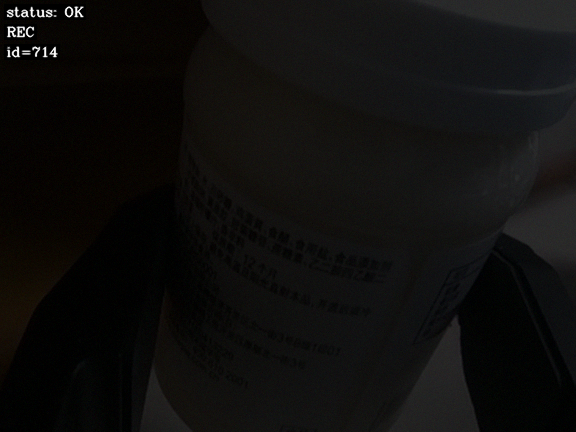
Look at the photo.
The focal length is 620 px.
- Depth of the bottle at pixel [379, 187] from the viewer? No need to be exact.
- 7 centimetres
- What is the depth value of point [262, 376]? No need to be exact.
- 9 centimetres
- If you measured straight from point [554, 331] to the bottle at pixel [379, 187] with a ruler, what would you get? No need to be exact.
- 3 centimetres
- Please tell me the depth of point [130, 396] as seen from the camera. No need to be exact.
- 7 centimetres
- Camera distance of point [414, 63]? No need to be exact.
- 6 centimetres
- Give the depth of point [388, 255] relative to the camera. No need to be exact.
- 8 centimetres
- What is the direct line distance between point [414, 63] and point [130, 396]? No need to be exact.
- 5 centimetres
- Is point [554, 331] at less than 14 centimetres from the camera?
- yes
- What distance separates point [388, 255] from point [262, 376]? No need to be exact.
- 3 centimetres
